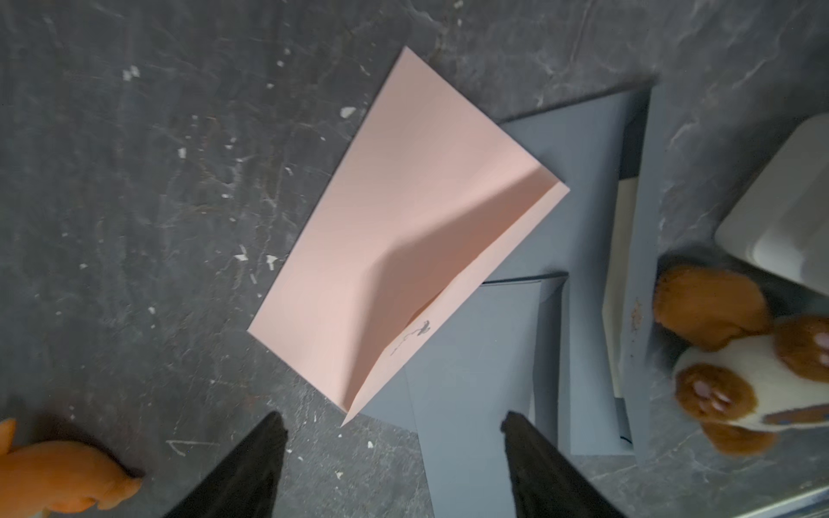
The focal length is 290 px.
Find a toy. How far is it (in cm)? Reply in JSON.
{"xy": [744, 402], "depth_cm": 14.0}
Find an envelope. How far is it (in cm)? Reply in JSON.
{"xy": [435, 197], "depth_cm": 17.8}
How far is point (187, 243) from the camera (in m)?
0.225
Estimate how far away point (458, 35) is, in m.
0.150
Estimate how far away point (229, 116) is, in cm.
18.7
